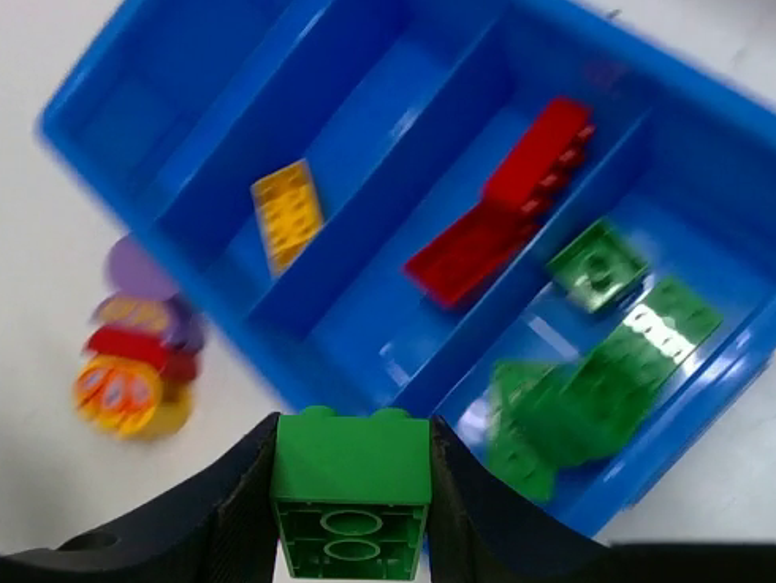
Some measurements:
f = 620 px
(1) If the photo is rotated 90 degrees clockwise, which ends up farther left: the green lego at pixel (352, 477) or the yellow lego at pixel (284, 197)?
Solution: the green lego
(2) If the arm drove the camera straight at either of the green lego at pixel (352, 477) or the red lego at pixel (524, 184) at the same speed, which would leave less time to stop before impact?
Solution: the green lego
(3) From the camera's view, is it untrue that the red lego at pixel (524, 184) is not to the left of the yellow lego at pixel (284, 197)?
Solution: no
(4) If the red lego at pixel (524, 184) and the green lego at pixel (352, 477) swapped places, would the red lego at pixel (524, 184) end up farther from the camera than it is now?
Solution: no
(5) If this photo were mirrored by mistake, on which side of the green lego at pixel (352, 477) would the red lego at pixel (524, 184) appear, right or left?
Solution: left
(6) Picture a shutter sliding down over the image from the top. Which gets covered first: the green lego at pixel (352, 477) or the red lego at pixel (524, 184)?
Solution: the red lego
